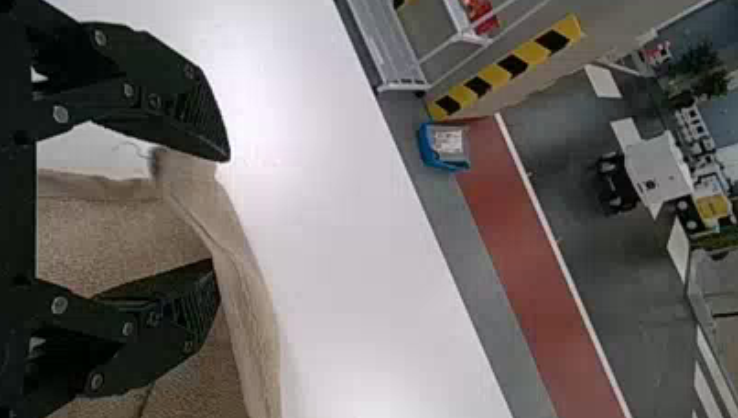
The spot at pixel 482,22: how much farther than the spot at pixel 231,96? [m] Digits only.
1.33

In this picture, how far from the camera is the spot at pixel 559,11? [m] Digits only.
1.64

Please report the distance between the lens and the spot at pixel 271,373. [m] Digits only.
0.27

